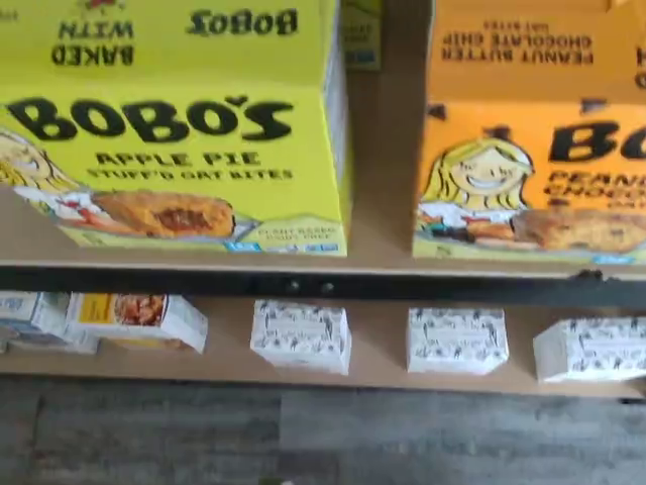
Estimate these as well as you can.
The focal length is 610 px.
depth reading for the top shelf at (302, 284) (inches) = 14.1
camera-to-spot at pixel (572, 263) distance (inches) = 12.5
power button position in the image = Not in this picture
